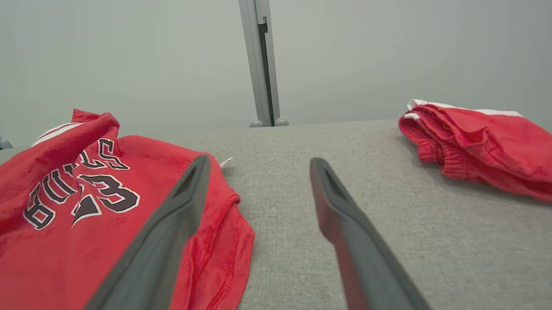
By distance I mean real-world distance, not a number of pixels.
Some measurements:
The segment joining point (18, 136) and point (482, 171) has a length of 1.249 meters.
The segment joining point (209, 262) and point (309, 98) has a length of 0.534 meters.
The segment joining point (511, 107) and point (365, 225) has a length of 0.774 meters.
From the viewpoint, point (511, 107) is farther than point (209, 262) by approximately 0.424 meters.
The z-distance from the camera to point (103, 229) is 0.219 meters.
